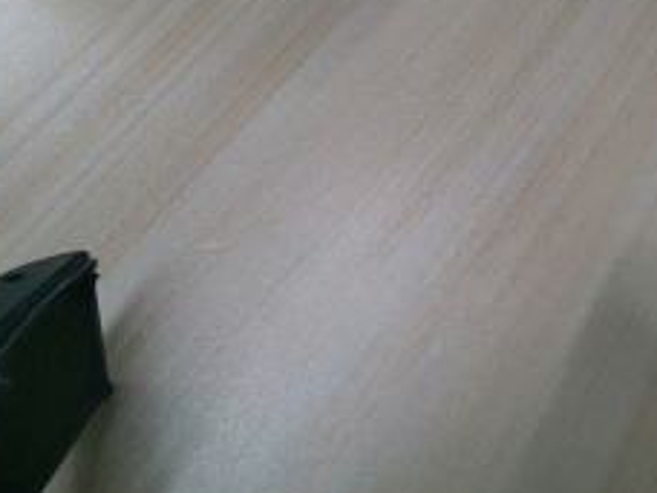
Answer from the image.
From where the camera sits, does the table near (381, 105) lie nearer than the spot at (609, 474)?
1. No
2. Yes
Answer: 1. No
